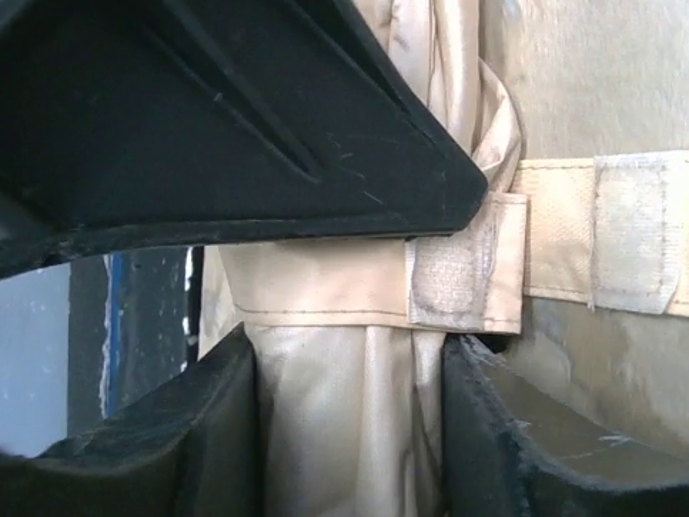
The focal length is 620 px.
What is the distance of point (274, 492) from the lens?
0.400 feet

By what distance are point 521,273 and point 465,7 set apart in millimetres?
58

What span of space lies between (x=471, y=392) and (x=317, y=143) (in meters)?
0.05

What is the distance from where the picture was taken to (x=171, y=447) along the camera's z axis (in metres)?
0.07

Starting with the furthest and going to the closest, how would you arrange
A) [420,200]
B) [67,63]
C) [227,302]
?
[227,302]
[420,200]
[67,63]

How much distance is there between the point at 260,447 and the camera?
12.4 cm

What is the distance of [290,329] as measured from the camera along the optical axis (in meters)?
0.12

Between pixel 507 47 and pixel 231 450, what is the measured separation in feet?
0.34

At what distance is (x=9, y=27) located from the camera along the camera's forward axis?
0.07 metres

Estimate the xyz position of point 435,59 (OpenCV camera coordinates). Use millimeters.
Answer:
(20, -42, 131)

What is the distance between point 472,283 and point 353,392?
0.03 m

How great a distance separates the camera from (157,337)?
26.4 cm

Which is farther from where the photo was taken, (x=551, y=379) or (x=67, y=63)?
(x=551, y=379)

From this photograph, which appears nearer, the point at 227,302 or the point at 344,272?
the point at 344,272

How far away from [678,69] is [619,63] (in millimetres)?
11

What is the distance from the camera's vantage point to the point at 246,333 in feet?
0.42

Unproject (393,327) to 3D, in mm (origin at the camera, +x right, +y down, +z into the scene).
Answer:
(10, 14, 123)

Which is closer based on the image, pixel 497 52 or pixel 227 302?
pixel 497 52

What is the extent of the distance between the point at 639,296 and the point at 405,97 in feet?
0.19

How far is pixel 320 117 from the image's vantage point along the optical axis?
10.6cm

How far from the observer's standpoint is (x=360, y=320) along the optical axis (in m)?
0.12

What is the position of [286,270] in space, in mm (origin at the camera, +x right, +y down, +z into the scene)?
(-11, 2, 123)

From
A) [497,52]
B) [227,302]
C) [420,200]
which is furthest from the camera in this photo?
[227,302]
